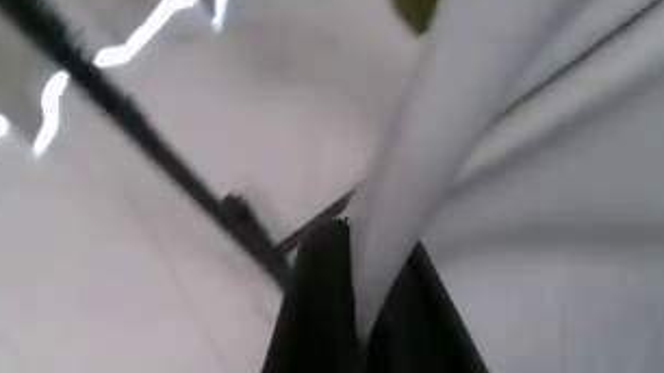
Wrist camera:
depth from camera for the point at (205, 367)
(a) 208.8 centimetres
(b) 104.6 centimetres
b
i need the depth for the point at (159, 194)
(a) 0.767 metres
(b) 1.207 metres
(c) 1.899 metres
b
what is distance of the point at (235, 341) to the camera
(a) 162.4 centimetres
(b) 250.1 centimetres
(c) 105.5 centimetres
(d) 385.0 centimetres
c
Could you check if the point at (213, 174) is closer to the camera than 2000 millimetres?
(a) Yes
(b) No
a
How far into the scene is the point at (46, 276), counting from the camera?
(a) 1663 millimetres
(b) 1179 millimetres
b
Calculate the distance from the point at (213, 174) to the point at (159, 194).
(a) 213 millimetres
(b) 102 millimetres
b
